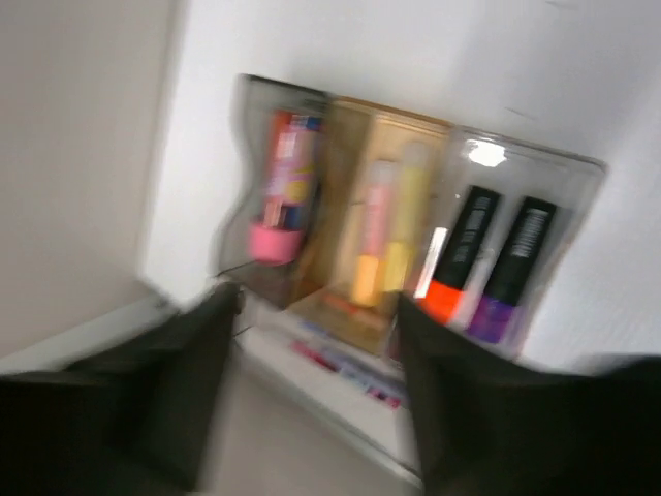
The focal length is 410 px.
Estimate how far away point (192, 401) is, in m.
0.095
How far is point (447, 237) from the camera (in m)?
0.300
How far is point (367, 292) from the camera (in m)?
0.326
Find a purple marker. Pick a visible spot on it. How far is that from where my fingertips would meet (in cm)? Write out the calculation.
Where the fingertips would meet: at (313, 297), depth ≈ 14.9 cm
Purple marker: at (512, 269), depth ≈ 27.3 cm
Forward = object depth - fingertip depth = 27.3 - 14.9 = 12.4 cm
Right of the fingertips ≈ 12.9 cm
Down from the fingertips ≈ -0.5 cm
Distance = √(forward² + right² + down²) = √(12.4² + 12.9² + (-0.5)²) = 17.9 cm
